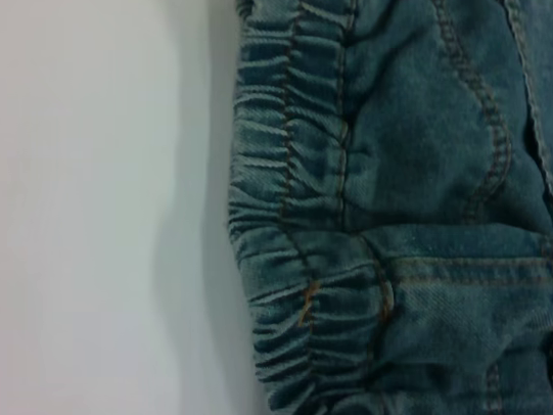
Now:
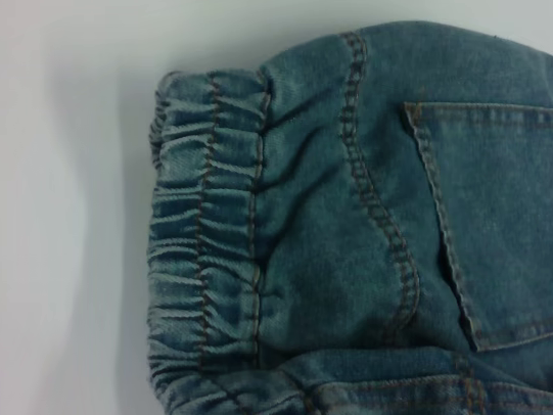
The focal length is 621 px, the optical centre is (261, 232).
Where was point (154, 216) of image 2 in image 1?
[243, 59]
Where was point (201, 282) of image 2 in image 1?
[287, 133]
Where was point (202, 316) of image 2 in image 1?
[286, 167]
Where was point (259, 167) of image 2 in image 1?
[351, 16]
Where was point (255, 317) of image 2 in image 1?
[341, 173]
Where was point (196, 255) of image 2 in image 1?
[283, 104]
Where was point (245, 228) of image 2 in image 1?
[334, 82]
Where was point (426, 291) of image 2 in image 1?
[517, 159]
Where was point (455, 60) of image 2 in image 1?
out of view
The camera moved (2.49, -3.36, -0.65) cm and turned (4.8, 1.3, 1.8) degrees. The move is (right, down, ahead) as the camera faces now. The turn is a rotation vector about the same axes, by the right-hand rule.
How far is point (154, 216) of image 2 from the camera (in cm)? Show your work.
Same point in image 1: (243, 59)
Lens distortion: small
Corrected for the turn = (243, 59) rotated by (-4.8, -1.3, -1.8) degrees = (225, 115)
Shift in y = 115 - 216 = -101 px
Pixels from centre = 115 - 232 = -117 px
Depth = (focal length × move down - pixels from centre × move ahead) / shift = (621 × (-3.36) - (-117) × (-0.65)) / (-101) = (-2086.56 - 76.05) / (-101) = -2162.61 / (-101) = 21.4 cm
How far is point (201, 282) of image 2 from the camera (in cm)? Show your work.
Same point in image 1: (287, 133)
Lens distortion: small
Corrected for the turn = (287, 133) rotated by (-4.8, -1.3, -1.8) degrees = (270, 185)
Shift in y = 185 - 282 = -97 px
Pixels from centre = 185 - 232 = -47 px
Depth = (focal length × move down - pixels from centre × move ahead) / shift = (621 × (-3.36) - (-47) × (-0.65)) / (-97) = (-2086.56 - 30.55) / (-97) = -2117.11 / (-97) = 21.8 cm
